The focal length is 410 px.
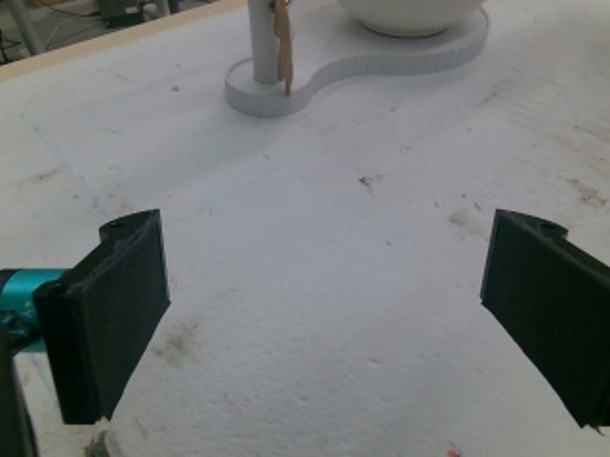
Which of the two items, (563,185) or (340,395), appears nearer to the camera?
(340,395)

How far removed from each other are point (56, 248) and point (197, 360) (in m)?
0.090

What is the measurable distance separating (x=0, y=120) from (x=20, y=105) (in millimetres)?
19

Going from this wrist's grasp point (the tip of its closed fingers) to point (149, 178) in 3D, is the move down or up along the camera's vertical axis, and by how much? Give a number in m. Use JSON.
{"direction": "up", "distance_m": 0.034}

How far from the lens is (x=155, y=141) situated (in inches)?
9.47

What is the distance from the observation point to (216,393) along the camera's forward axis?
0.471 ft

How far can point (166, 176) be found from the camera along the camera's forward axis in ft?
0.725

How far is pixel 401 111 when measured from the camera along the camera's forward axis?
0.271m

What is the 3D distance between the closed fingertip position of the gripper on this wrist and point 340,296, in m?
0.065

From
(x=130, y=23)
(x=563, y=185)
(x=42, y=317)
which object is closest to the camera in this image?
(x=42, y=317)

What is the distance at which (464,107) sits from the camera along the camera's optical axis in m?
0.277

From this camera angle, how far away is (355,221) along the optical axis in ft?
0.664

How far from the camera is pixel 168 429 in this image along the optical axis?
13.5 centimetres

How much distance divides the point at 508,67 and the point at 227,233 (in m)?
0.258

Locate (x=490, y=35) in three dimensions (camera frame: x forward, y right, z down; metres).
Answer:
(0.357, 0.158, -0.165)

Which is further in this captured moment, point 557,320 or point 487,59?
point 487,59

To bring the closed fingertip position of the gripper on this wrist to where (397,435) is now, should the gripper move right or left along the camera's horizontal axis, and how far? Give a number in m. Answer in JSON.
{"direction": "right", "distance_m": 0.025}

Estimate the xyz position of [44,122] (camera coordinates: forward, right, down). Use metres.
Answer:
(0.251, -0.164, -0.067)

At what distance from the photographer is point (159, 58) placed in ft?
1.027

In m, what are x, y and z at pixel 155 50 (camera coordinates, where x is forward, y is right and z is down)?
(0.321, -0.119, -0.142)

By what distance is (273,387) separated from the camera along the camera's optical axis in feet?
0.479

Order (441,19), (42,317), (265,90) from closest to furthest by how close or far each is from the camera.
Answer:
(42,317), (265,90), (441,19)

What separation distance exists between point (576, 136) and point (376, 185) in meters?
0.138

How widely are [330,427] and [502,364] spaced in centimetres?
6.9

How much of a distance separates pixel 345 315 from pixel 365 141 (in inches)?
4.71

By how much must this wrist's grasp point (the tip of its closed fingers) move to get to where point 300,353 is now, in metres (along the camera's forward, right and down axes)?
(0.042, -0.007, 0.041)
